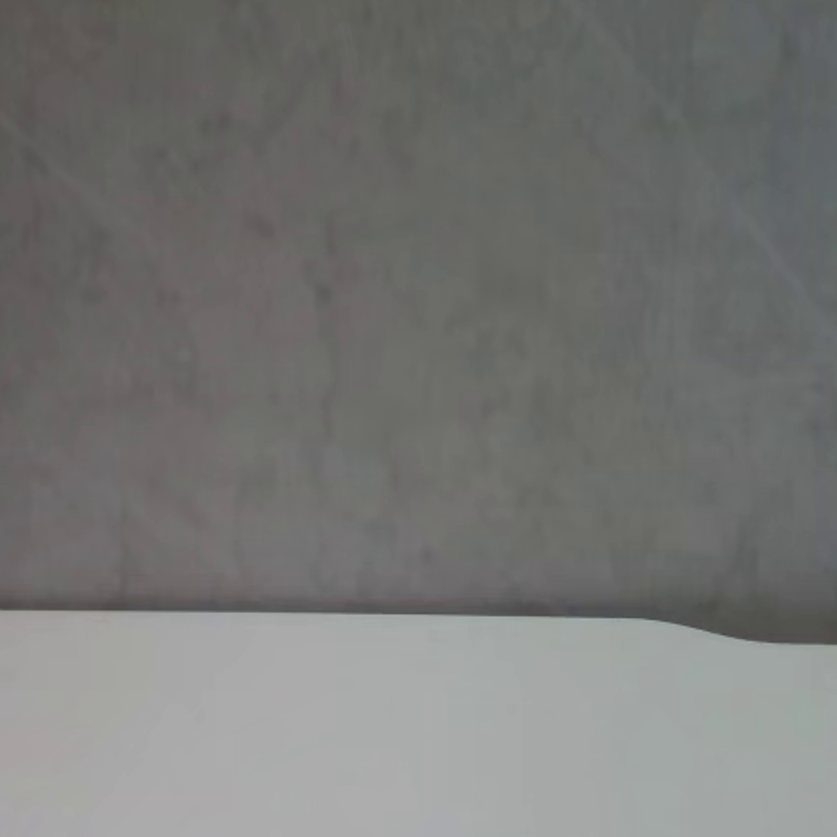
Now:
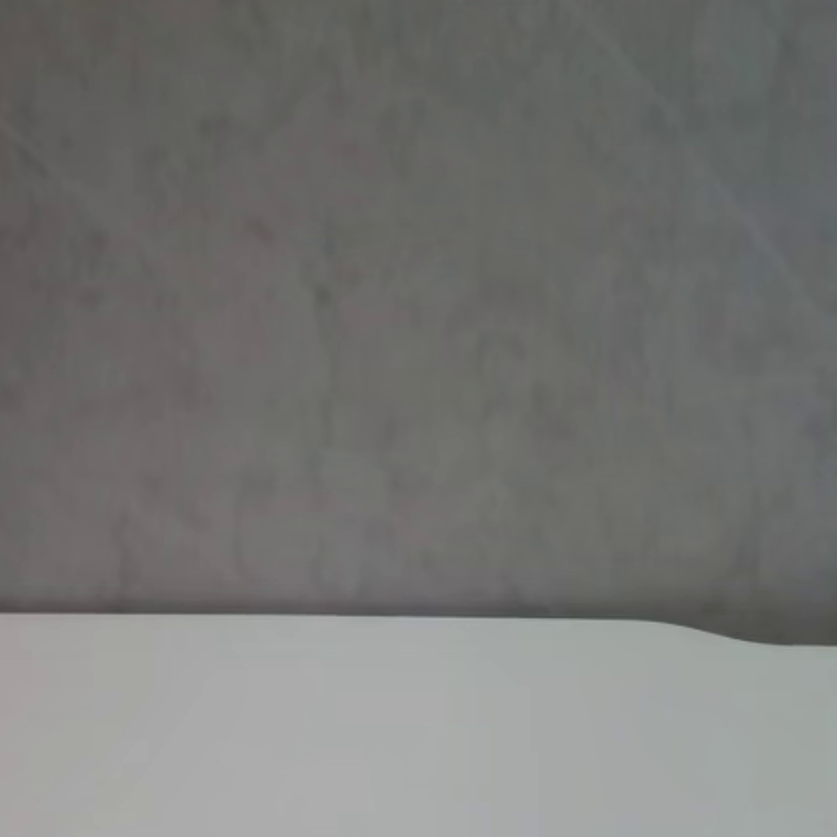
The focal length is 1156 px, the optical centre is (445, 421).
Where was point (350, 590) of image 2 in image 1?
[350, 587]
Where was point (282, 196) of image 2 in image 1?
[283, 195]
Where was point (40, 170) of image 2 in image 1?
[42, 167]
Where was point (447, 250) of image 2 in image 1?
[447, 248]
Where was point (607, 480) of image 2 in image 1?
[606, 478]
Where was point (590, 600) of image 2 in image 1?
[589, 598]
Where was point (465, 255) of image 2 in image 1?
[464, 254]
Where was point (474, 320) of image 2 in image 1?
[474, 318]
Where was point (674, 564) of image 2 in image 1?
[672, 562]
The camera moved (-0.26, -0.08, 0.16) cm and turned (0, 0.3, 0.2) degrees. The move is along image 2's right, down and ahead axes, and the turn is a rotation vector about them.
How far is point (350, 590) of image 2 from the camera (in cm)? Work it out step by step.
Match in image 1: (350, 587)
Lens distortion: small
With the camera's turn undone = (350, 587) rotated by (0, -0.3, -0.2) degrees = (344, 587)
Shift in x = 344 - 350 = -6 px, too small to triangulate
Estimated depth ~ 52.8 cm
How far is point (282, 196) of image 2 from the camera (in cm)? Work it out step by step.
Match in image 1: (283, 195)
Lens distortion: small
With the camera's turn undone = (283, 195) rotated by (0, -0.3, -0.2) degrees = (276, 195)
Shift in x = 276 - 282 = -6 px, too small to triangulate
Estimated depth ~ 49.9 cm
